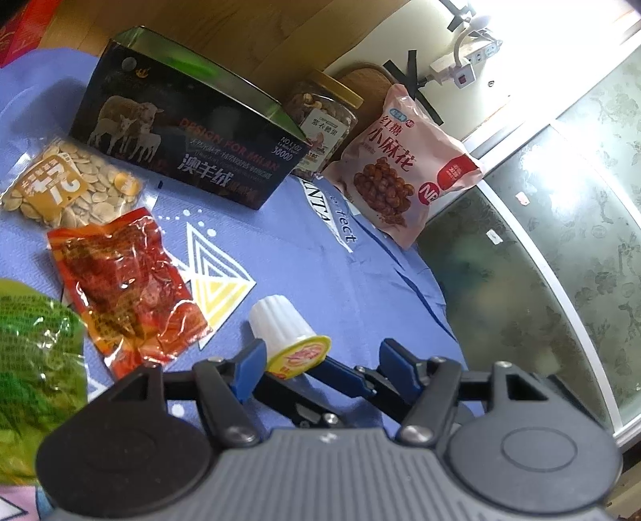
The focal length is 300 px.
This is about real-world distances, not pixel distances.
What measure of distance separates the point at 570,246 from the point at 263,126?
622mm

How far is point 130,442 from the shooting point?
4.9cm

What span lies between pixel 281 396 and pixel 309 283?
13.8 cm

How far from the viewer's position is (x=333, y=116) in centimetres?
37.0

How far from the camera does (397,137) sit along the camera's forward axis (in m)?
0.455

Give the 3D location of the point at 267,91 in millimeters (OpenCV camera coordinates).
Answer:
(-95, -284, 389)

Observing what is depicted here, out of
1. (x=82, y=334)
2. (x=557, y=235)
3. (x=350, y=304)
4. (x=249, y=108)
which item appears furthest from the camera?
(x=557, y=235)

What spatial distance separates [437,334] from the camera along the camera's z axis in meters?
0.458

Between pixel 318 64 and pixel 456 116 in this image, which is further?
pixel 456 116

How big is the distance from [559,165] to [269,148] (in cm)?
64.9

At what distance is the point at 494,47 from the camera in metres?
0.374

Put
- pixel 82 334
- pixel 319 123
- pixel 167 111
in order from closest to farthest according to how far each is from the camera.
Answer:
1. pixel 82 334
2. pixel 167 111
3. pixel 319 123

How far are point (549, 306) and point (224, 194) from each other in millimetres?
618

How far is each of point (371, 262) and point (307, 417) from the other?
0.292 metres

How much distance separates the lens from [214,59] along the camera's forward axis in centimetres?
30.9

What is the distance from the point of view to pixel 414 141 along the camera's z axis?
45.3 cm

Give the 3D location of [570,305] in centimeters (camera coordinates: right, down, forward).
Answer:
(49.7, 6.0, 46.3)

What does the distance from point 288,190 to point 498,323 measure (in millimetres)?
507

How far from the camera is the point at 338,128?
0.385 m

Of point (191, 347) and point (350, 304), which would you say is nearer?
point (191, 347)

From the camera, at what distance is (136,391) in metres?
0.073

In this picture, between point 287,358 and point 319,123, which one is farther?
point 319,123

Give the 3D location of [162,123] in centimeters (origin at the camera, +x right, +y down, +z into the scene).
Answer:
(-12.0, -11.0, 17.1)
